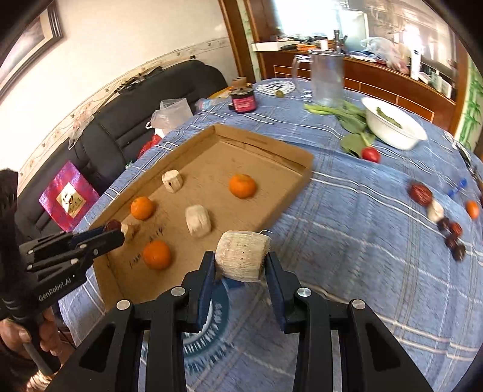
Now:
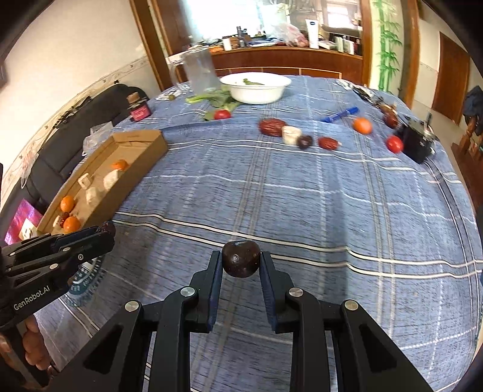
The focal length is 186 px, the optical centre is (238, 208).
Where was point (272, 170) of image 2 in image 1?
[422, 252]
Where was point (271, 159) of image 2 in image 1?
[421, 237]
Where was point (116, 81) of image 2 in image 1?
[193, 57]
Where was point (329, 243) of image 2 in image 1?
[442, 333]
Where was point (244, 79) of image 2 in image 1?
[377, 108]
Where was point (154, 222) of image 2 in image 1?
hidden
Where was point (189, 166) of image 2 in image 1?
[351, 222]
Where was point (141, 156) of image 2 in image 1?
[293, 188]
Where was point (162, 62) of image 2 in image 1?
[244, 47]
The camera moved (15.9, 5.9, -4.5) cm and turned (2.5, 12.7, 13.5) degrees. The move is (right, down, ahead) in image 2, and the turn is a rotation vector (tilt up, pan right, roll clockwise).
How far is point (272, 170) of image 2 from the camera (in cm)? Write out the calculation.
Match in image 1: (422, 252)
Lens distortion: too large to triangulate
Depth by eye ~ 22.9 cm
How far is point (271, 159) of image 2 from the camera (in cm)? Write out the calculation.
Match in image 1: (421, 237)
Lens distortion: too large to triangulate
Depth by eye ~ 24.2 cm
